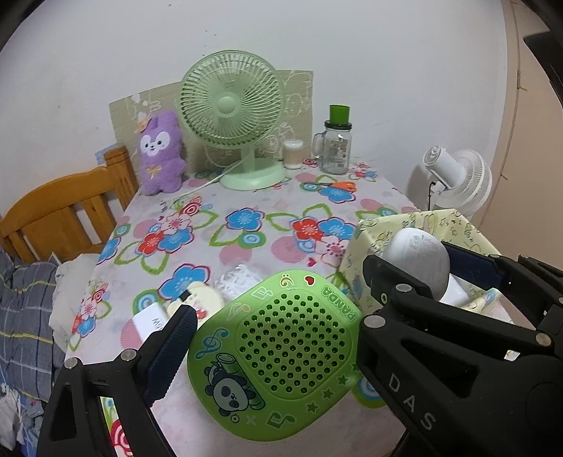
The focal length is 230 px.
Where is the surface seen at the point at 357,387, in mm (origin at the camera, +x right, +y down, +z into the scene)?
(82, 169, 192)

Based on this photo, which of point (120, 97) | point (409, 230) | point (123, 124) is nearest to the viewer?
point (409, 230)

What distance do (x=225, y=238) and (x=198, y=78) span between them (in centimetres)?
31.9

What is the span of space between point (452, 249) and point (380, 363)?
0.108 m

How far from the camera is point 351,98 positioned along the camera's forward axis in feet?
2.018

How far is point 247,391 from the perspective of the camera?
0.083 m

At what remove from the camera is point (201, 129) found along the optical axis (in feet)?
1.394

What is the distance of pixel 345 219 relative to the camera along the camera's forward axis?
439 mm

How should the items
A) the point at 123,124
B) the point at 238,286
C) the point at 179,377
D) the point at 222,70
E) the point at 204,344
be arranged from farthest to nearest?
the point at 123,124, the point at 222,70, the point at 238,286, the point at 179,377, the point at 204,344

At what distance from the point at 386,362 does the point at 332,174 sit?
59.5 cm

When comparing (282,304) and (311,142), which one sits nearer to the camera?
(282,304)

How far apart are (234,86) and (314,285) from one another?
0.398 metres

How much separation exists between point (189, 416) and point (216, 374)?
0.165 metres

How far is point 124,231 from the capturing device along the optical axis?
0.431 m

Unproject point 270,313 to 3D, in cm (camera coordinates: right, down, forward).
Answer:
(-0.5, 4.2, 10.9)

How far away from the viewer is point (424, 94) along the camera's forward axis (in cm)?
61.6

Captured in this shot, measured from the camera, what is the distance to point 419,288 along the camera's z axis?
82 mm

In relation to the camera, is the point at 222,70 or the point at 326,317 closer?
the point at 326,317

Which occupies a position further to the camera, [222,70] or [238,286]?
[222,70]

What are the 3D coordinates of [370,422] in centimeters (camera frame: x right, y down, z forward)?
(9.1, 19.5, 15.7)

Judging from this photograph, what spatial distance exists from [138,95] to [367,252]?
26.97 inches

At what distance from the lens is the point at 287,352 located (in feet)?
0.316

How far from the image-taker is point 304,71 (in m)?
0.547
